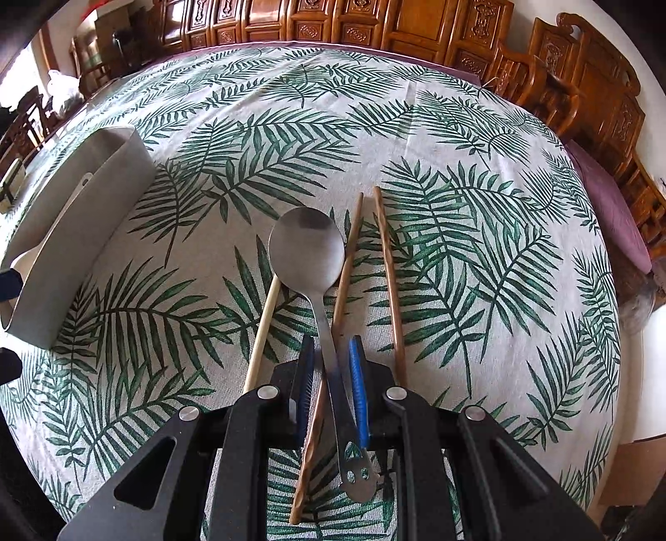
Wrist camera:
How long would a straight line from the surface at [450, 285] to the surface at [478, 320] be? about 0.029 m
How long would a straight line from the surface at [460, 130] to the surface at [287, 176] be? about 0.213 m
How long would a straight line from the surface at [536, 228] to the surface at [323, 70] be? about 0.359 m
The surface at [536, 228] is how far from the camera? about 0.177 m
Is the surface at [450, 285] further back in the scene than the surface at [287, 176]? no
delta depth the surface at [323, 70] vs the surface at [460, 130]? about 0.060 m
